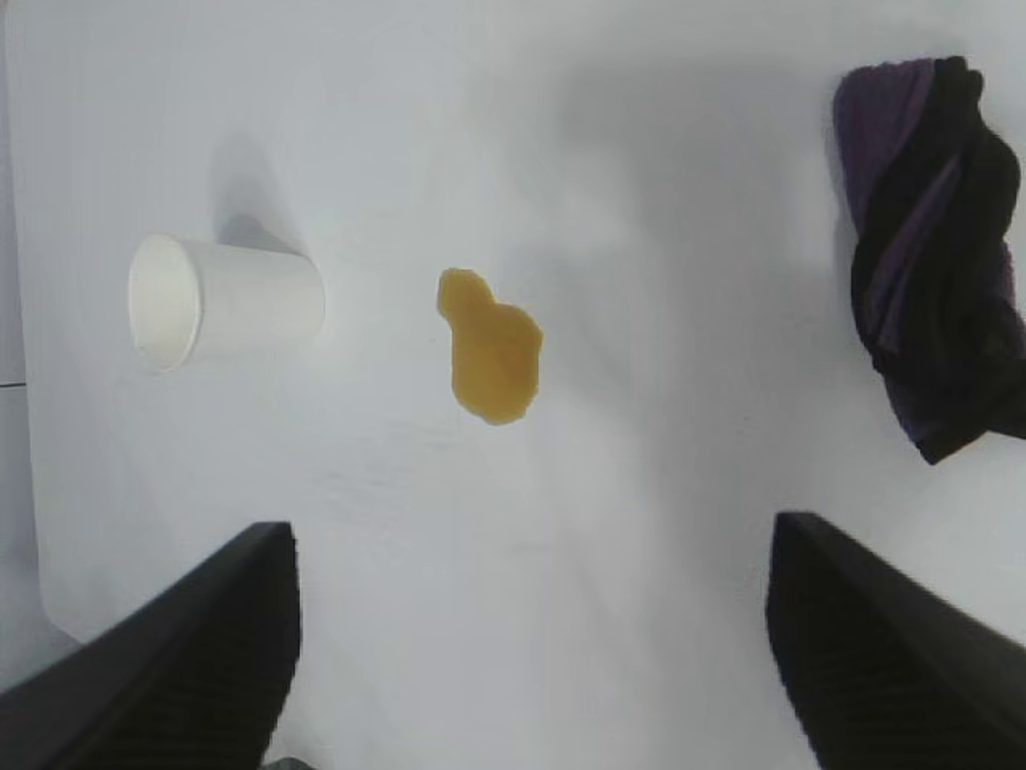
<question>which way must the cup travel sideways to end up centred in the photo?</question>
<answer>right</answer>
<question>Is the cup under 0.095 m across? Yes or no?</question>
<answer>Yes.</answer>
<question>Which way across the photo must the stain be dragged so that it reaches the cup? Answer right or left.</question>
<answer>left</answer>
